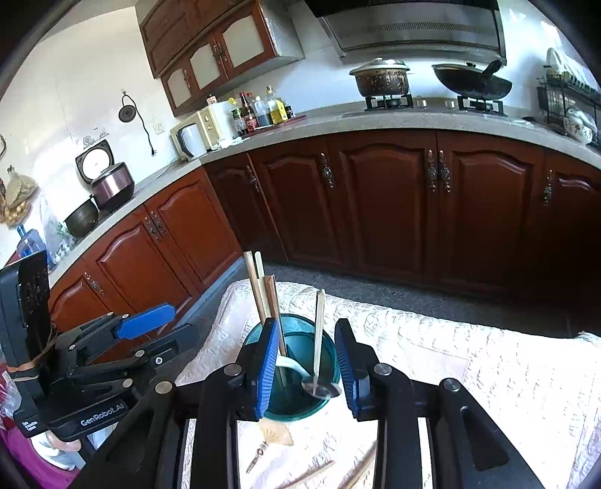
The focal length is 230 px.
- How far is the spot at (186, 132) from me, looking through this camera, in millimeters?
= 1096
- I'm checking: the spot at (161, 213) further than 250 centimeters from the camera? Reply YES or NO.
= NO
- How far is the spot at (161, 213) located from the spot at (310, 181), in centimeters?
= 78.7
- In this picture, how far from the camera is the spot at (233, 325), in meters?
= 0.434
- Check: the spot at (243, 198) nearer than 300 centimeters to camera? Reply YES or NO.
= YES
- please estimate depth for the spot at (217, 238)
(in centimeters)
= 137.8
